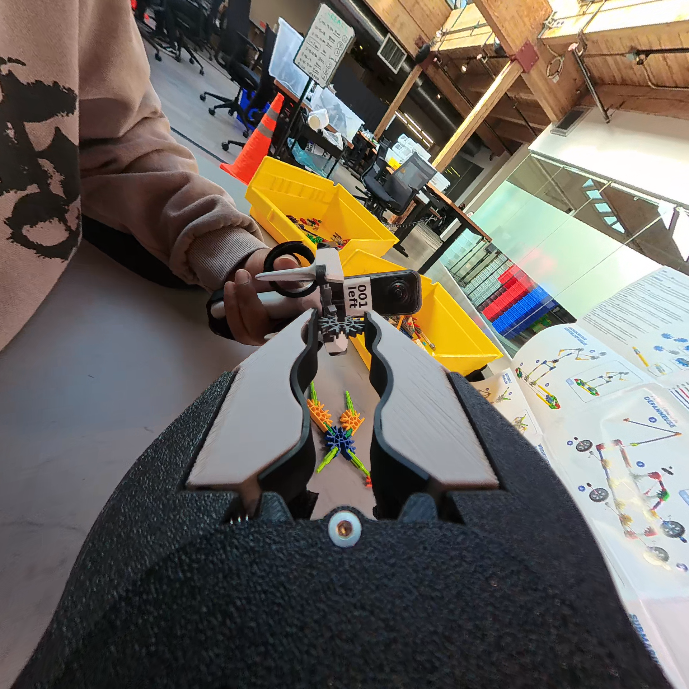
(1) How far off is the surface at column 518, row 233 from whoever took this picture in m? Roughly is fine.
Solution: 4.9
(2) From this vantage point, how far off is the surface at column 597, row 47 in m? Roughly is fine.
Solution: 3.9
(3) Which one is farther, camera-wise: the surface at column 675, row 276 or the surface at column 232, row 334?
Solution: surface at column 675, row 276
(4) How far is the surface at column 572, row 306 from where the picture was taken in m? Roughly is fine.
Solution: 3.8
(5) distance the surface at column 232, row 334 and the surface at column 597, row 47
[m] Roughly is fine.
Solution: 6.4
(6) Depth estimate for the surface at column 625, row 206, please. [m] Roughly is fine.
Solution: 3.7
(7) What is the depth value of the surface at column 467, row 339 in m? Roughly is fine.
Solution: 0.6
